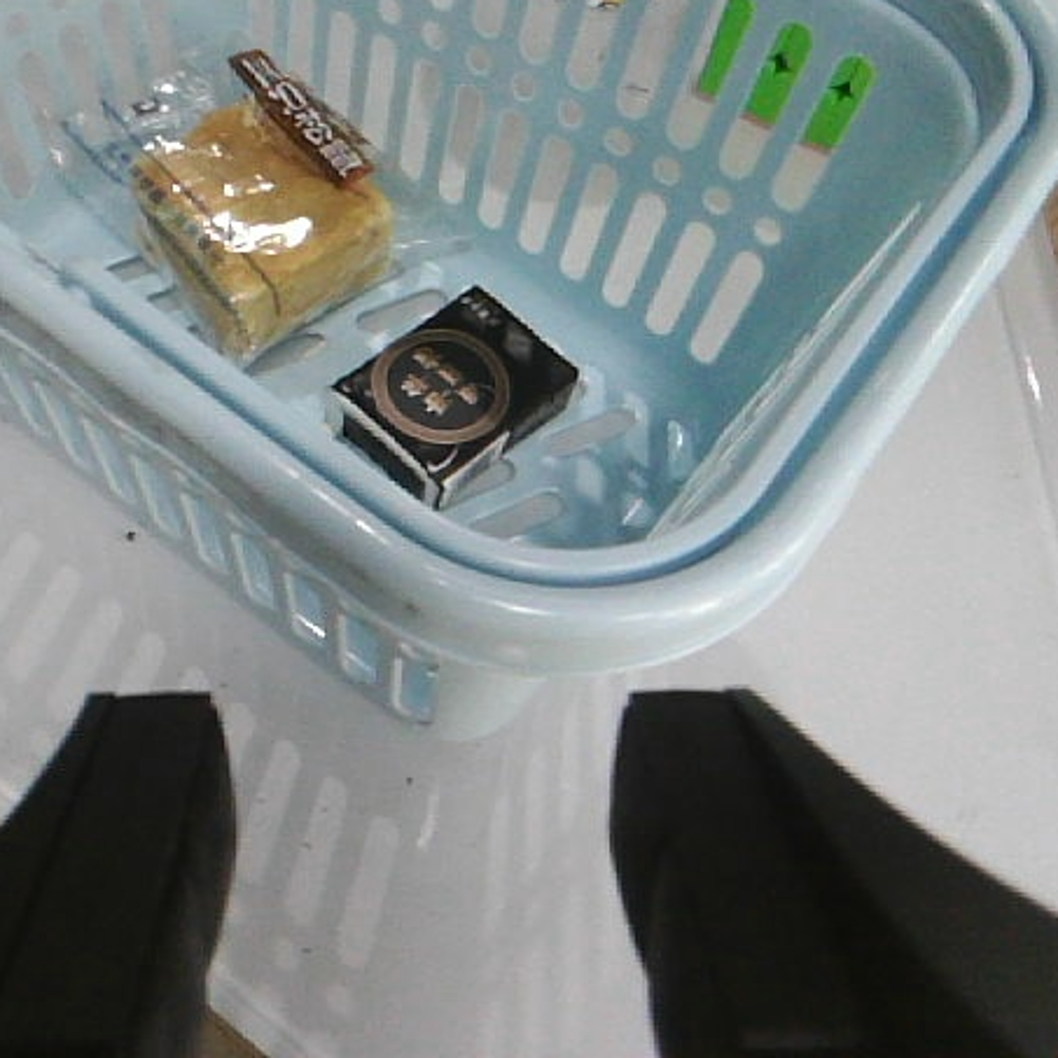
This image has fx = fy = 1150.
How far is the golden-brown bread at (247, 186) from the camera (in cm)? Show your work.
Actual size ≈ 8.2 cm
Edge pixels: (206, 119), (321, 308)
Size in the image = √((321 − 206)² + (308 − 119)²) = 221 px
Distance = focal length × actual size / size in the image = 1150 × 8.2 / 221 = 42.7 cm
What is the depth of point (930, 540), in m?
0.418
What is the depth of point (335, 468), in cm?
20.2
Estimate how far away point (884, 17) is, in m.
0.298
